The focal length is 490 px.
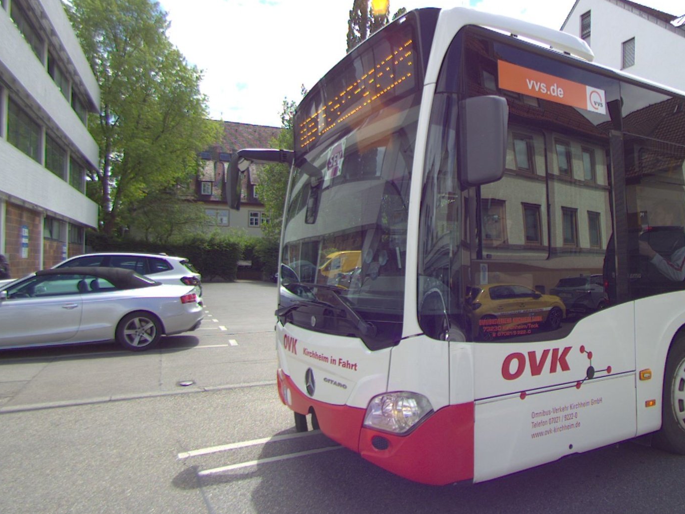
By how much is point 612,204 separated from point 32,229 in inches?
929

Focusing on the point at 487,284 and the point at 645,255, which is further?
the point at 645,255

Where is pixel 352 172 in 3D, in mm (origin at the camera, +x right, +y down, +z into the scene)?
(111, -794, 4800)

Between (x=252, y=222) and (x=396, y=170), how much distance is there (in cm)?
5820

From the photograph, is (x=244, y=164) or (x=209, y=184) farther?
(x=244, y=164)

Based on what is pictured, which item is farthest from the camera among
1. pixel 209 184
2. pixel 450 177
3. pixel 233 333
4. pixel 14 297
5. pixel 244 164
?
pixel 244 164

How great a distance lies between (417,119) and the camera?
368cm

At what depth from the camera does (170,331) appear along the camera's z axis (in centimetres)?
922

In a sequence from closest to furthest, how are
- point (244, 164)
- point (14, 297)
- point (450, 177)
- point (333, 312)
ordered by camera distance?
point (450, 177), point (333, 312), point (14, 297), point (244, 164)

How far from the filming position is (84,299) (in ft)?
27.7

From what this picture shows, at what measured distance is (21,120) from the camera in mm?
22350

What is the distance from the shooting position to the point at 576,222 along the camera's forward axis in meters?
3.45

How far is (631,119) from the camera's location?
3.29m

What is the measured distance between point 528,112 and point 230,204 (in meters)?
59.2

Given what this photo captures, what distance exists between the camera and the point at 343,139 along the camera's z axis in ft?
15.9

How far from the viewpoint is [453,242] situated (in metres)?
2.96

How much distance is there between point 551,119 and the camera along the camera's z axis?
2703 millimetres

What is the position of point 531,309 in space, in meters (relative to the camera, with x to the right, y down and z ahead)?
(1.27, 0.34, 3.18)

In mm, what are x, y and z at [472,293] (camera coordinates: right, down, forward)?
(766, 207, 2801)

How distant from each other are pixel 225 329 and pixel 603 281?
8307 mm

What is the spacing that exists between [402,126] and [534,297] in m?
1.67

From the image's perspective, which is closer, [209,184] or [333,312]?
[333,312]

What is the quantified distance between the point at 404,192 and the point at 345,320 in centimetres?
118
